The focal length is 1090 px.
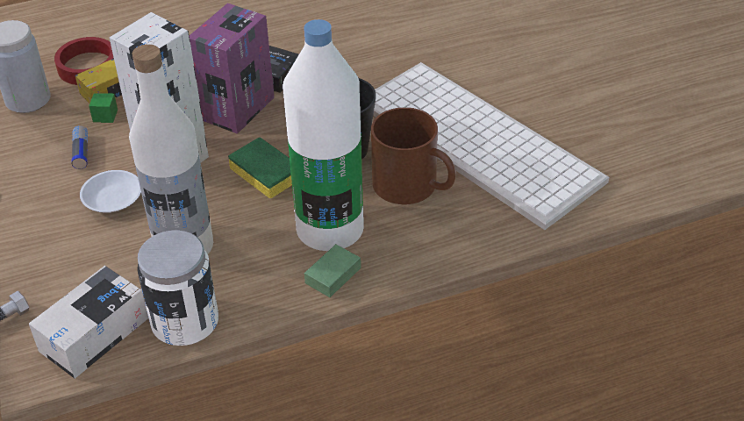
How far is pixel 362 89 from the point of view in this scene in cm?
149.3

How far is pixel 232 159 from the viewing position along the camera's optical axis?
1.483 metres

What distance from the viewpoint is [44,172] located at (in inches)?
59.31

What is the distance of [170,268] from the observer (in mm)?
1206

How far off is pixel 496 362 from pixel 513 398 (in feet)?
0.318

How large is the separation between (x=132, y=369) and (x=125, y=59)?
1.287ft

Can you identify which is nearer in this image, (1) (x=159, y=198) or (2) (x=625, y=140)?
(1) (x=159, y=198)

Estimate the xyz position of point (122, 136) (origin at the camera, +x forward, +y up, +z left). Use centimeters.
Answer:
(155.9, 10.6, 35.6)

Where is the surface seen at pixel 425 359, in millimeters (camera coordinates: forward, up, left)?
(2310, -315, -112)

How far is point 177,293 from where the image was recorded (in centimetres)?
121.3

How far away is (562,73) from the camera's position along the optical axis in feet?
5.405

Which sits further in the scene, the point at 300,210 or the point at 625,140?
the point at 625,140

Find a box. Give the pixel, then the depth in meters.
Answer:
(332, 270), 1.337 meters

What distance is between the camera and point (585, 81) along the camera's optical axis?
1633 millimetres

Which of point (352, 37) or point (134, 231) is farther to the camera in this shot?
point (352, 37)

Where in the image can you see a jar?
(21, 68)

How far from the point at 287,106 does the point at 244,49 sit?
271 millimetres

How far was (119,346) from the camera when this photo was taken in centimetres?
128.4

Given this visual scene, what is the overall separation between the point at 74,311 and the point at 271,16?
0.696 metres
